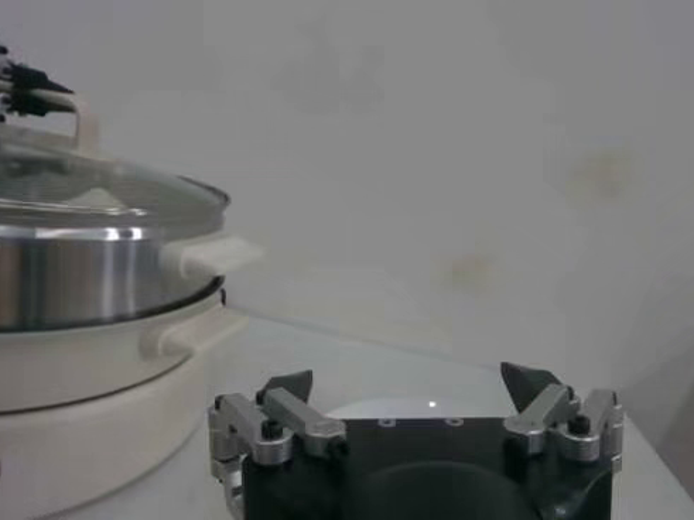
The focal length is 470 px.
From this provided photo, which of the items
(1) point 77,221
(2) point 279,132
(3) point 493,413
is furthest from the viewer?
(2) point 279,132

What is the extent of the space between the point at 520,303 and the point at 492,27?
14.74 inches

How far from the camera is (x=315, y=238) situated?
27.59 inches

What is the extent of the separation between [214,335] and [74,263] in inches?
4.25

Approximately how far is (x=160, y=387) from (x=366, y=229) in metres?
0.389

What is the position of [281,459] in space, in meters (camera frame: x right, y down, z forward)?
(-0.020, 0.064, 0.150)

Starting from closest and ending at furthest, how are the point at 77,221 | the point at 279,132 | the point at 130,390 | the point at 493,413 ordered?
the point at 77,221 < the point at 130,390 < the point at 493,413 < the point at 279,132

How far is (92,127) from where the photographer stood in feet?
1.256

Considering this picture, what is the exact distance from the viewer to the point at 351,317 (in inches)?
28.17

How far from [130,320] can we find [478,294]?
1.574ft

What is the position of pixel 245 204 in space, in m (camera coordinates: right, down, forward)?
(-0.149, -0.082, 0.713)

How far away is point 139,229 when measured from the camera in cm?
31.2

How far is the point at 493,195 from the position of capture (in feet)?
2.080

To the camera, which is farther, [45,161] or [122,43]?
[122,43]

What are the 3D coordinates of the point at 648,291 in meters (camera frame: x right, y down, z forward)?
(0.419, 0.044, 0.614)

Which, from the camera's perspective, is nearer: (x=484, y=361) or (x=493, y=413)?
(x=493, y=413)

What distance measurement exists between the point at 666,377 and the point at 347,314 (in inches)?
18.74

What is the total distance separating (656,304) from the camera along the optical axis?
615 mm

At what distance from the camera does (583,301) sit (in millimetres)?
636

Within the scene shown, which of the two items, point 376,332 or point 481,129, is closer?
point 481,129

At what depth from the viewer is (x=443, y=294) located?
2.225 feet

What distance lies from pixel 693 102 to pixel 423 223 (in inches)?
14.94

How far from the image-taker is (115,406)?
0.333 m
